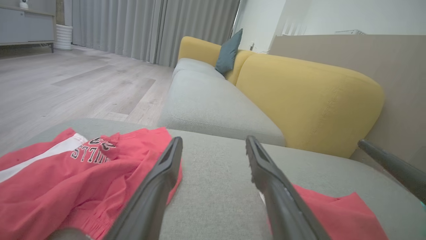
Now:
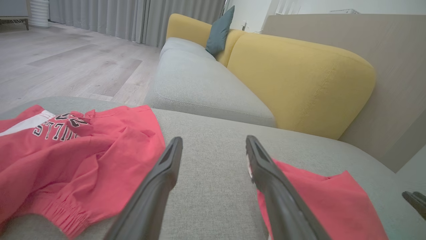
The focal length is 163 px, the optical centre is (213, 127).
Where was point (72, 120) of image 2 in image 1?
[103, 144]
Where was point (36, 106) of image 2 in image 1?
[69, 129]
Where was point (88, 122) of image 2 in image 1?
[116, 145]
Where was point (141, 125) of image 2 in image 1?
[160, 147]
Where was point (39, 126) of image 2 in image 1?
[76, 149]
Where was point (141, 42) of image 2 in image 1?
[154, 63]
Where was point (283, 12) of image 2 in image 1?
[289, 33]
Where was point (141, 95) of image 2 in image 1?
[154, 113]
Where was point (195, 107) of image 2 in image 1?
[207, 126]
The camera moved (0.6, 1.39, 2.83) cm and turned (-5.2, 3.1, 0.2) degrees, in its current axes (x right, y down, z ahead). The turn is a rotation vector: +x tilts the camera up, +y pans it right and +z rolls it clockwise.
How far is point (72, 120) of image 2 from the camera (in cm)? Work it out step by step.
In image 1: (103, 144)
Lens distortion: too large to triangulate
Depth ≈ 21.1 cm
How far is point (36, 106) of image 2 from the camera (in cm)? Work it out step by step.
In image 1: (69, 129)
Lens distortion: too large to triangulate
Depth ≈ 25.9 cm
